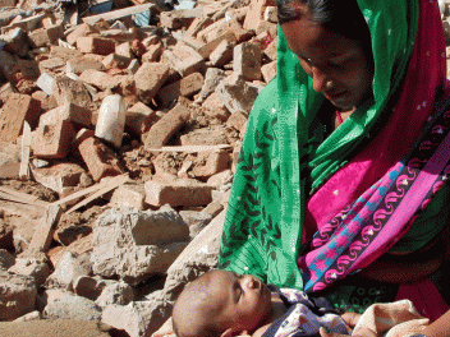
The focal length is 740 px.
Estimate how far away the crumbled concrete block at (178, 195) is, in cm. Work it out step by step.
Edges: (145, 194), (211, 191)
Real size ≈ 36.3 cm
Size in the image = √((211 − 145)² + (194 − 191)²) = 66 px
Depth = focal length × real size ÷ size in the image = 740 × 36.3 ÷ 66 = 407.0 cm
